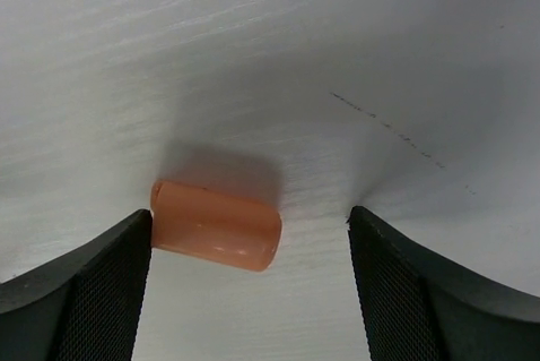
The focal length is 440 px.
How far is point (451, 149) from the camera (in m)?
0.135
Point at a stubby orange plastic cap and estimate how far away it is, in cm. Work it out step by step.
Pixel: (202, 223)
Edges: (153, 211), (278, 241)
Size in pixels = √((278 - 153)² + (241 - 211)²) = 129 px
Actual size ≈ 4.2 cm
Distance = focal length × actual size / size in pixels = 440 × 4.2 / 129 = 14.3 cm
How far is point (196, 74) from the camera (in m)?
0.130
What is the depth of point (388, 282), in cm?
10.4
